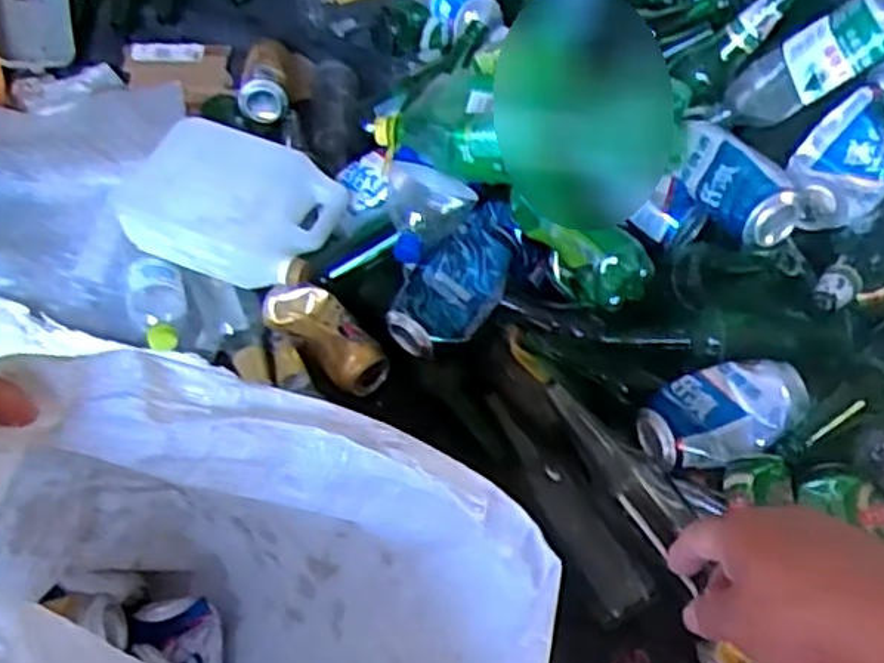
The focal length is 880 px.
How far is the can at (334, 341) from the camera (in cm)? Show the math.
Endpoints: (274, 289), (381, 386)
Physical span ~ 16.2 cm
Apparent span = sqrt((381 - 274)**2 + (386 - 289)**2) = 144 px
Depth = focal length * physical span / apparent span = 880 * 16.2 / 144 = 99.0 cm
